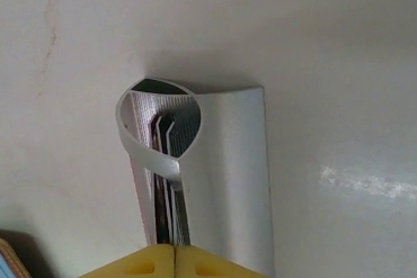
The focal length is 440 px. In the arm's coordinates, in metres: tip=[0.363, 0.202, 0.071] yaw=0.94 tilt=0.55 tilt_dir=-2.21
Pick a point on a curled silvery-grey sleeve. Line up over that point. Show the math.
Curled silvery-grey sleeve: pixel (232, 178)
Spot straight below the gripper: (269, 154)
Error right in the image: about -0.007 m
Error up in the image: about -0.007 m
Image right, in the arm's axes = (cos(yaw), sin(yaw)) = (cos(0.94), sin(0.94)) = (0.590, 0.808)
Image up, in the arm's axes = (-sin(yaw), cos(yaw)) = (-0.808, 0.590)
Move = error right * image right + error up * image up = -0.007 * (0.590, 0.808) + (-0.007) * (-0.808, 0.590) = (0.002, -0.010) m
Target = tip + move = (0.363, 0.202) + (0.002, -0.010) = (0.365, 0.192) m
Distance to move = sqrt(0.002^2 + (-0.010)^2) = 0.010 m
Lined up already (within 0.02 m)? 0.010 < 0.02, so yes
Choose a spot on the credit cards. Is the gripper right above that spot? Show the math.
Credit cards: pixel (171, 199)
Spot straight below the gripper: (269, 154)
Error right in the image: about -0.016 m
Error up in the image: about -0.005 m
Image right, in the arm's axes = (cos(yaw), sin(yaw)) = (cos(0.94), sin(0.94)) = (0.590, 0.808)
Image up, in the arm's axes = (-sin(yaw), cos(yaw)) = (-0.808, 0.590)
Move = error right * image right + error up * image up = -0.016 * (0.590, 0.808) + (-0.005) * (-0.808, 0.590) = (-0.005, -0.016) m
Target = tip + move = (0.363, 0.202) + (-0.005, -0.016) = (0.358, 0.186) m
Distance to move = sqrt((-0.005)^2 + (-0.016)^2) = 0.017 m
Lined up (within 0.02 m)? 0.017 < 0.02, so yes
